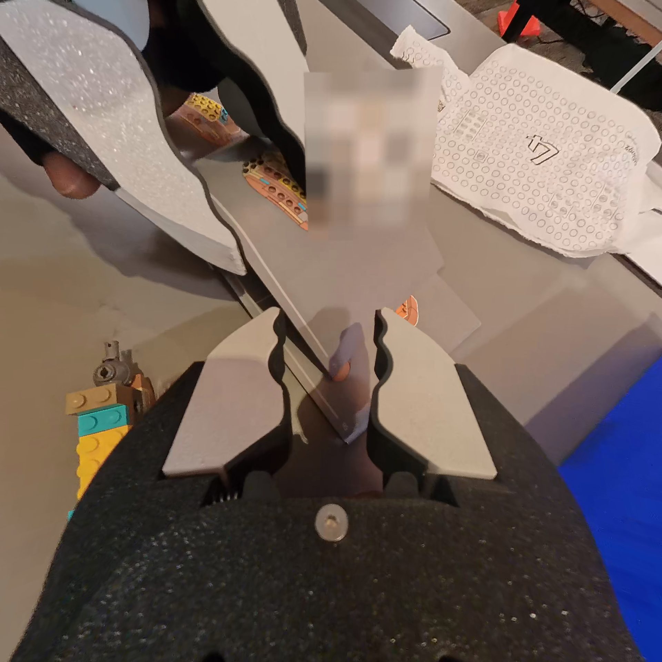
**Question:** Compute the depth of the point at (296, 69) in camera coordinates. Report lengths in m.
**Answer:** 0.11 meters

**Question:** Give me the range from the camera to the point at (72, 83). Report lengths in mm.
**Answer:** 76 millimeters

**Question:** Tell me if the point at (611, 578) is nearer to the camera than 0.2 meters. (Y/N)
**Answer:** Y

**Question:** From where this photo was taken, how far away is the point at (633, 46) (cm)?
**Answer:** 100 centimeters

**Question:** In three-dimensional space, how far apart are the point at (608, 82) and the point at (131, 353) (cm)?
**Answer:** 183 centimeters

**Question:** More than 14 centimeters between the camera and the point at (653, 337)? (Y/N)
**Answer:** Y

